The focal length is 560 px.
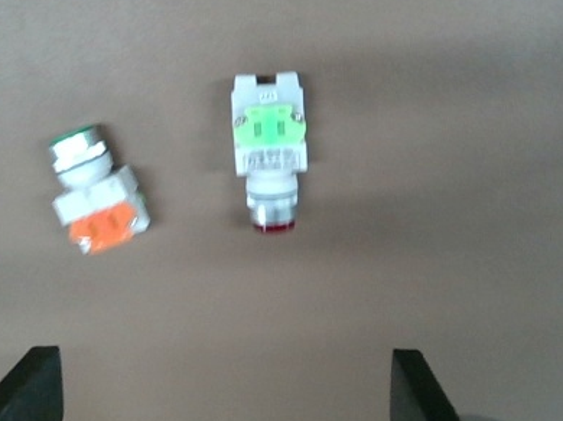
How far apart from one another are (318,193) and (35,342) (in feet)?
0.624

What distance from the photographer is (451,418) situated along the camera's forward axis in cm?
12.2

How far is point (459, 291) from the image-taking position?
1.132ft

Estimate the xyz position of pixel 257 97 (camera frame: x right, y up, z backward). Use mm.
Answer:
(-12, 58, -283)

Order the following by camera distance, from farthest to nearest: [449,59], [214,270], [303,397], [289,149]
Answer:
[303,397] > [214,270] > [449,59] > [289,149]

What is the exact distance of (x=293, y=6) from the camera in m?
0.291

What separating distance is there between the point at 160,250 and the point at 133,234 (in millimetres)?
30

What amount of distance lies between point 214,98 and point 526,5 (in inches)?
6.98

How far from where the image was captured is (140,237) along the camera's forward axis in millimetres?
321

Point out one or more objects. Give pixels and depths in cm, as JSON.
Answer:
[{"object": "red button", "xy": [272, 163], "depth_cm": 28.6}]

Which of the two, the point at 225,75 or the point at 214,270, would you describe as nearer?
the point at 225,75

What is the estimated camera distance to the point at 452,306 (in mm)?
348

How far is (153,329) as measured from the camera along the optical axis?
33.7 cm

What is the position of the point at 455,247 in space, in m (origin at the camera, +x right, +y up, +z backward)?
(0.103, -0.021, -0.337)

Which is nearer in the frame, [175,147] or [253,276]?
[175,147]

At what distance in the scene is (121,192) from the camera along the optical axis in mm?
285

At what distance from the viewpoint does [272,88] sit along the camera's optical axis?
0.930 feet

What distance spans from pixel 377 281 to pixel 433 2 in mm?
162
